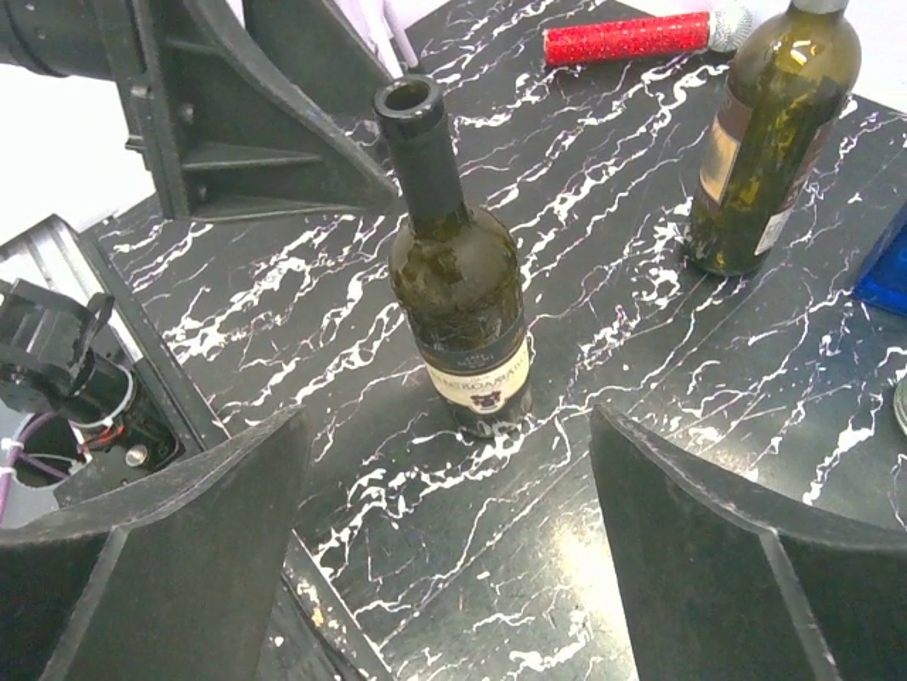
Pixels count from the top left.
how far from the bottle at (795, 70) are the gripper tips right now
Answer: Approximately 33.4 cm.
